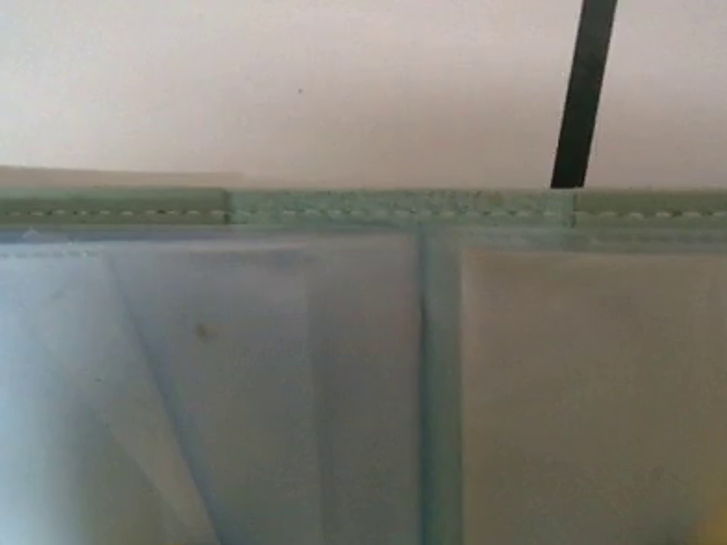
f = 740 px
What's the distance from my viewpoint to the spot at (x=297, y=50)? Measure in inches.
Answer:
3.6
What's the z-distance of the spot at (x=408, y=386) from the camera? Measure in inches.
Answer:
3.6
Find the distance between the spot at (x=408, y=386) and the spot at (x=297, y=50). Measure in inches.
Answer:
1.7
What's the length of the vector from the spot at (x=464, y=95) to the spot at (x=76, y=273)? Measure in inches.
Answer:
2.2
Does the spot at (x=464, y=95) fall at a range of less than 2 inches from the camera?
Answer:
No
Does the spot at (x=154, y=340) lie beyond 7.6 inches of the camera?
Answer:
No
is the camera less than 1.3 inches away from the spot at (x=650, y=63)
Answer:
No
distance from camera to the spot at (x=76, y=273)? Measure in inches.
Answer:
4.0
